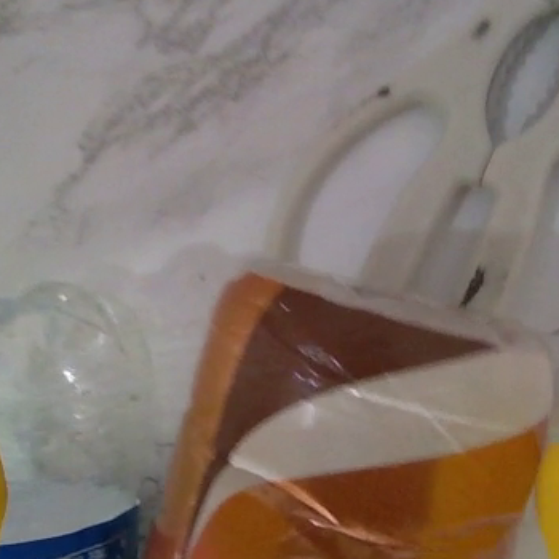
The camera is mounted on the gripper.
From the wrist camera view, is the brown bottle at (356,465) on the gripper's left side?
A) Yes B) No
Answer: B)
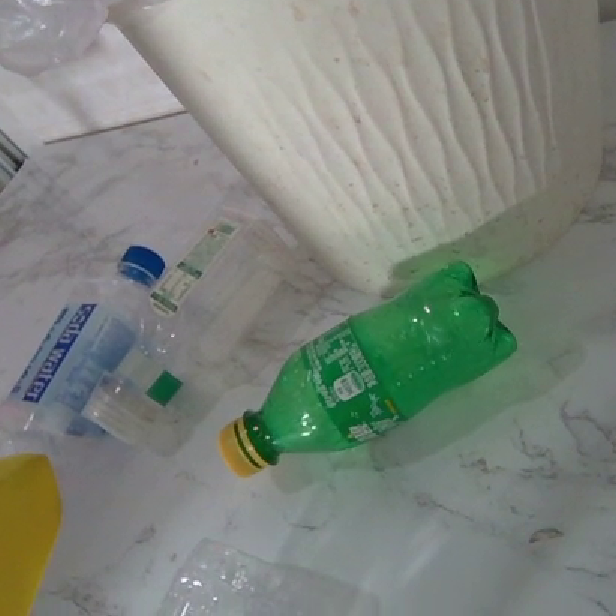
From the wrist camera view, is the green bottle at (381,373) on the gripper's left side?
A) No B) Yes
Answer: A)
